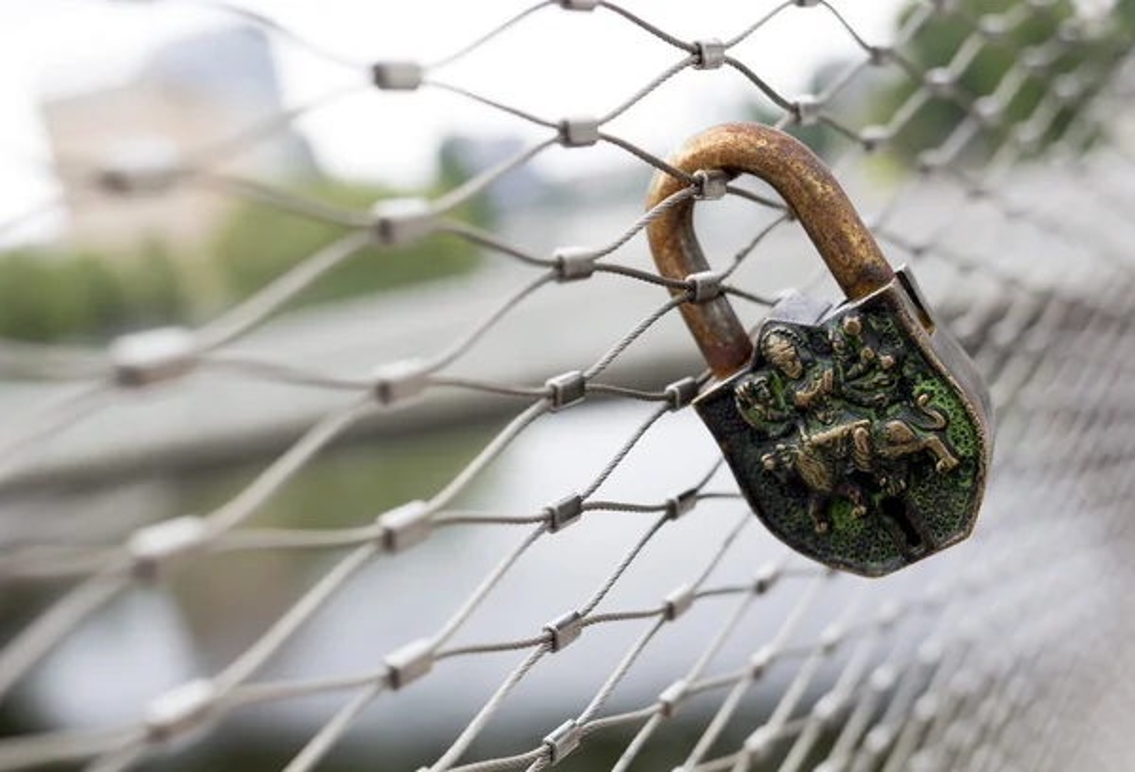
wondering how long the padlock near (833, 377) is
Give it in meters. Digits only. 0.099
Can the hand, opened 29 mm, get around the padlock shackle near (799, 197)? No
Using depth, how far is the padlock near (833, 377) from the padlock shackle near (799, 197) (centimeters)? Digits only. 4.1
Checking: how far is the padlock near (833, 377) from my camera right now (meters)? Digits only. 0.344
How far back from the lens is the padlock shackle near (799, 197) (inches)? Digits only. 14.1
